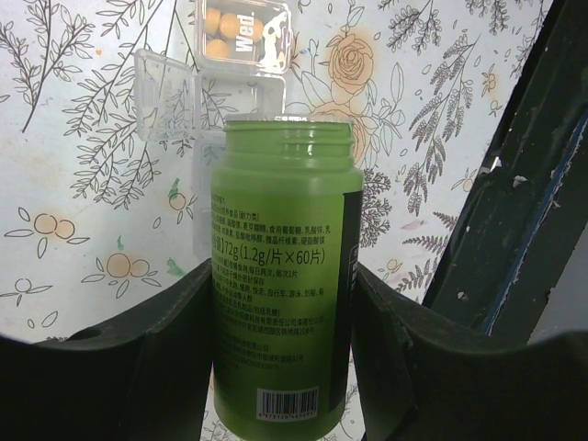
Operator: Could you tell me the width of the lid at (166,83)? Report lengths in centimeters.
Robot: Roughly 2.8 centimeters.
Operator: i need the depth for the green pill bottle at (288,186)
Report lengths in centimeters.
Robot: The camera is 9.4 centimeters from the green pill bottle at (288,186).
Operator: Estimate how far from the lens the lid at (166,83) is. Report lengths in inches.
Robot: The camera is 6.4 inches from the lid at (166,83).
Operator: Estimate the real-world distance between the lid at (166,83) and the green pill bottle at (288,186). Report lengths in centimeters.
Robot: About 10.2 centimeters.
